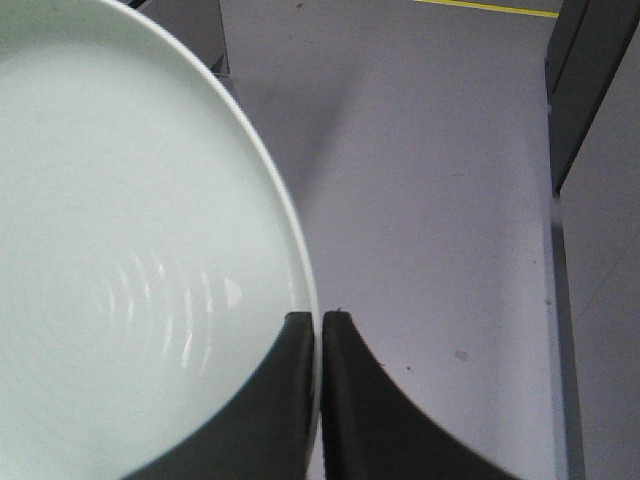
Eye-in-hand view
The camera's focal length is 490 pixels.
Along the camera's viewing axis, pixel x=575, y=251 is 44.4 inches out.
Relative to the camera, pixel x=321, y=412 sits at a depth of 4.4 inches.
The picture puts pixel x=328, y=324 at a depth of 4.3 inches.
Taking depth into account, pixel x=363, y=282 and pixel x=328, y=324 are 45.3 inches apart.
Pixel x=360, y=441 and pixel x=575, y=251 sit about 47.9 inches from each other.
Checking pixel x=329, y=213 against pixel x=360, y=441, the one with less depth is pixel x=360, y=441.
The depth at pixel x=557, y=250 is 51.7 inches.
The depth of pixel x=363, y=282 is 49.0 inches.
